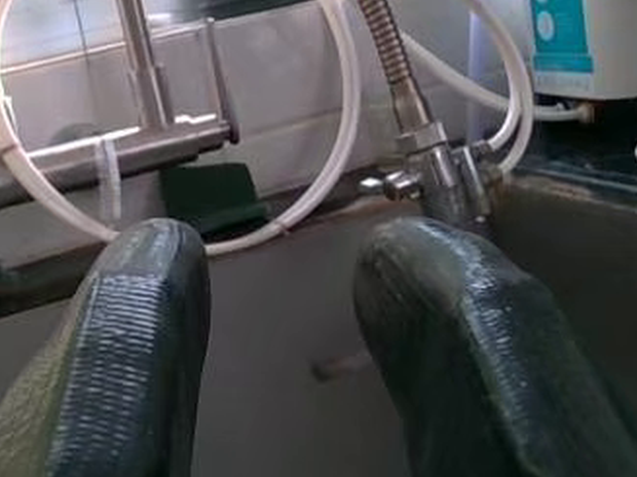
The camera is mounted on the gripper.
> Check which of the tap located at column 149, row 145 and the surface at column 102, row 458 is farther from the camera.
tap located at column 149, row 145
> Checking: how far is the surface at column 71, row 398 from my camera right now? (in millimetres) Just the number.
60
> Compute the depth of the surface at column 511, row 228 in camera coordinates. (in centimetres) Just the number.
51.1
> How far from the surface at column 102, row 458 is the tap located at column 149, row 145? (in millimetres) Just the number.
429
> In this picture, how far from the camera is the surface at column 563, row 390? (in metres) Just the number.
0.064
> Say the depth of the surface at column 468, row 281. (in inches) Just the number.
3.0
